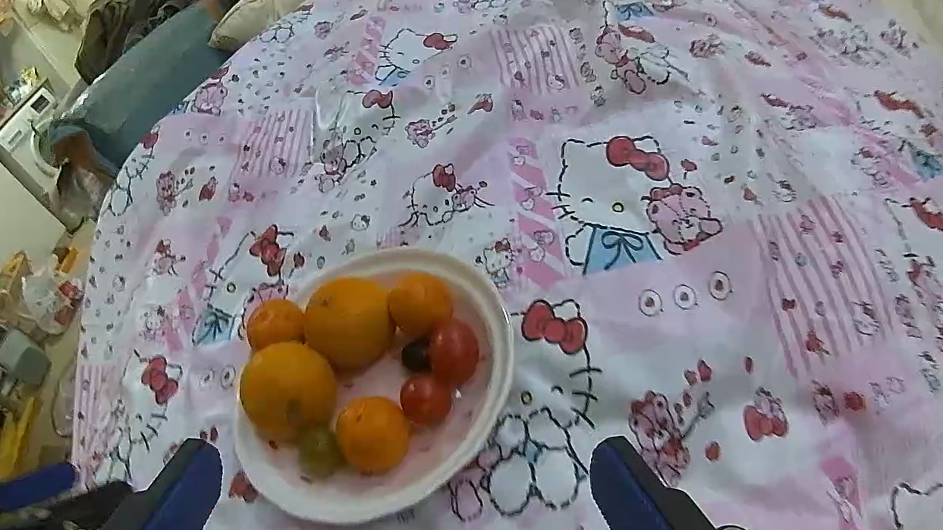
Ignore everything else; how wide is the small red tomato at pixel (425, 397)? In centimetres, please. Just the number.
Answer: 2.9
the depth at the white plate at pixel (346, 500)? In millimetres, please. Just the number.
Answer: 250
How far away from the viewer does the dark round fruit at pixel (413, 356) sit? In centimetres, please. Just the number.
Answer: 29.9
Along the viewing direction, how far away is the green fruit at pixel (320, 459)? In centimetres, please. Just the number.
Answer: 27.1
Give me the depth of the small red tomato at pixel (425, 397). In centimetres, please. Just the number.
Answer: 26.2
